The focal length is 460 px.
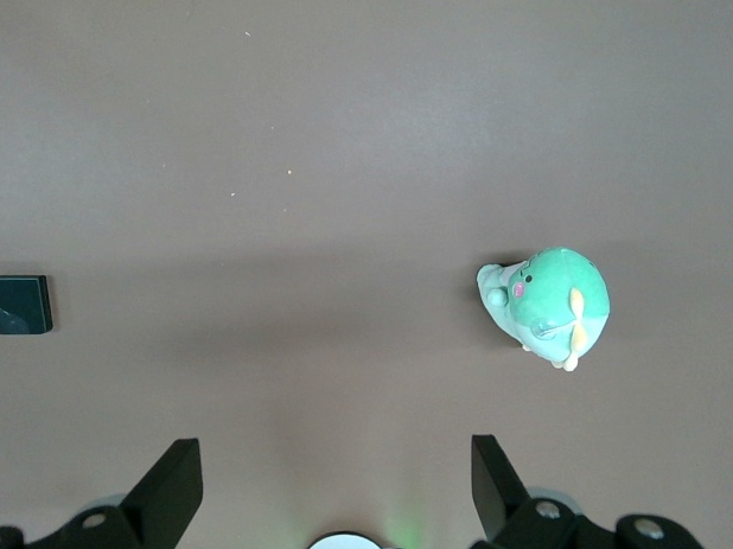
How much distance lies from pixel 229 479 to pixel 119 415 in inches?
7.64

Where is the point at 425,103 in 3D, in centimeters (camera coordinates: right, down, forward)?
(7.5, -22.0, 59.1)

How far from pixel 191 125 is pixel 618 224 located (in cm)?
58.6

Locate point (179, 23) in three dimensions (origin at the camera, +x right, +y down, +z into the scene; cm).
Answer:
(-23.5, -31.7, 57.5)

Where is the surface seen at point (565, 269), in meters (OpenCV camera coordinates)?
(0.203, -0.005, 0.467)

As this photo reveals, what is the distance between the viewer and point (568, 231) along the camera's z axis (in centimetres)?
62.2

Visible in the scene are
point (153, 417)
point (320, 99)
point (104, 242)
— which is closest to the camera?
point (320, 99)

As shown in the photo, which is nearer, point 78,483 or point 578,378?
point 578,378

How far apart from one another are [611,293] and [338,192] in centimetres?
40.5

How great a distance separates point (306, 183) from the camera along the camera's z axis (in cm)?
61.4

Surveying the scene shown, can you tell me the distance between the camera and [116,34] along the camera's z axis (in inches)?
22.81

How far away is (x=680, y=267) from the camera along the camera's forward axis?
63.0 centimetres

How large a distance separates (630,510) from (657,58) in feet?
2.16

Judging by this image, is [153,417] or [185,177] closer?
[185,177]

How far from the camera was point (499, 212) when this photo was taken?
0.62 metres

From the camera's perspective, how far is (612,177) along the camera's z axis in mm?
607

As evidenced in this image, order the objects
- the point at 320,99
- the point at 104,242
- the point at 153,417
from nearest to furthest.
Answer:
the point at 320,99 → the point at 104,242 → the point at 153,417

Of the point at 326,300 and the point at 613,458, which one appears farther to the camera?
the point at 613,458

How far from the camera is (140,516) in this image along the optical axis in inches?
4.42

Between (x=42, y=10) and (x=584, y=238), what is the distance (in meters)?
0.76

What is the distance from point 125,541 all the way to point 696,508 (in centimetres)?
89.0

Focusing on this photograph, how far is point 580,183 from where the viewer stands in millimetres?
609

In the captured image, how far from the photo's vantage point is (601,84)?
0.58 metres
